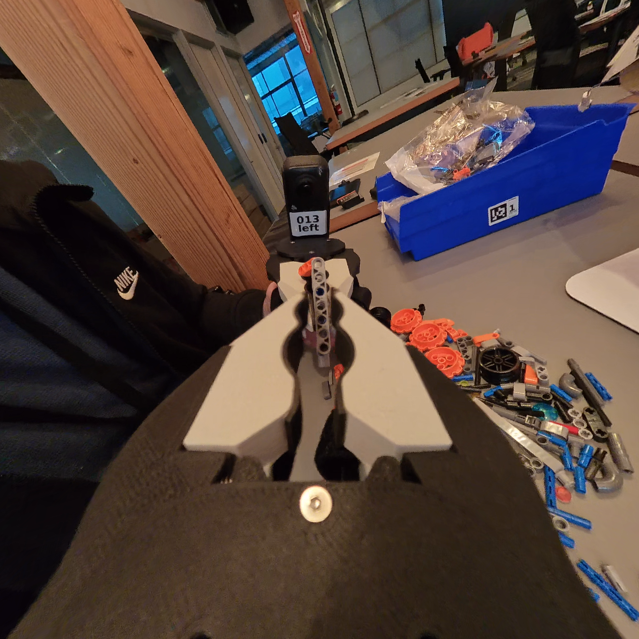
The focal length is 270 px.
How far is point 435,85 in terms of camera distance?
5.112 feet

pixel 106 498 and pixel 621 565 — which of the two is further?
pixel 621 565

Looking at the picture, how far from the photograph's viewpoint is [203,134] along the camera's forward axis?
3.832 m

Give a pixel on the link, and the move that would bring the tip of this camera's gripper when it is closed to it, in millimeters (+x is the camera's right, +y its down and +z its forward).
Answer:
(304, 268), offset (-12, -24, 48)

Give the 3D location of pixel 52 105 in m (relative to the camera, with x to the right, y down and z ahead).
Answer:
(-0.518, -0.415, 0.520)

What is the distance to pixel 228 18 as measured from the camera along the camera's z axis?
438.3 centimetres

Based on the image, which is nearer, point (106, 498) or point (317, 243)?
point (106, 498)

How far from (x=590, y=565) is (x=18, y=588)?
1.175ft

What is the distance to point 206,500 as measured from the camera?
0.163 feet

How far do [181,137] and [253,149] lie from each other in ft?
14.815

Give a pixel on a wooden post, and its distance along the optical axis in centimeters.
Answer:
[121,138], 54.4 centimeters

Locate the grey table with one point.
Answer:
[484, 276]

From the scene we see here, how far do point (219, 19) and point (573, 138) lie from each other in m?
6.376

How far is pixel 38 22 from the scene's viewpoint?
447 mm

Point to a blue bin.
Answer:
(518, 193)

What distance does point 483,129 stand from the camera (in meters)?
0.473

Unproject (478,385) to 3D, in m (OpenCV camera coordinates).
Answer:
(0.145, 0.060, 0.245)

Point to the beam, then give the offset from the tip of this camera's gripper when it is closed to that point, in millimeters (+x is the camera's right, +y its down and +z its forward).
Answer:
(319, 311), offset (0, 10, 2)

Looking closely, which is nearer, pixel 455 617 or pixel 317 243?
pixel 455 617

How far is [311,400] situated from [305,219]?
0.677 feet

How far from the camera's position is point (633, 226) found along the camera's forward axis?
31.1cm

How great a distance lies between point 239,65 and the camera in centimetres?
474.6
